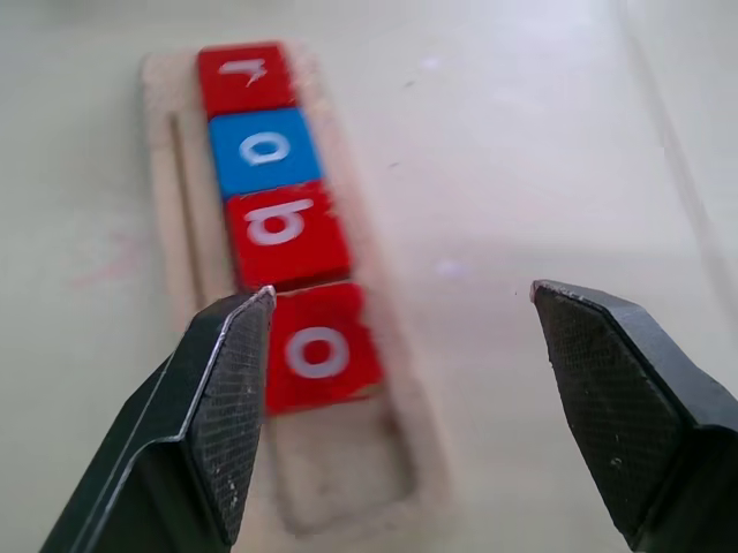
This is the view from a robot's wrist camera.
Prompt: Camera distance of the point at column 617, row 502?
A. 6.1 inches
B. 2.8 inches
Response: B.

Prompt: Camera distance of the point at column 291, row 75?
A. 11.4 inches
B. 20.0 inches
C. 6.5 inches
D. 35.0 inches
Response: C.

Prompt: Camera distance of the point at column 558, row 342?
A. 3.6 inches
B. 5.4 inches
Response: A.

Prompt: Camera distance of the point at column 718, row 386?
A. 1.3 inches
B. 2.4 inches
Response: B.

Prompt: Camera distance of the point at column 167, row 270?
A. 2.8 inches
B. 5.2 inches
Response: B.

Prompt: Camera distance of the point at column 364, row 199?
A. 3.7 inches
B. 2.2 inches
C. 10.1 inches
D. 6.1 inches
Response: D.

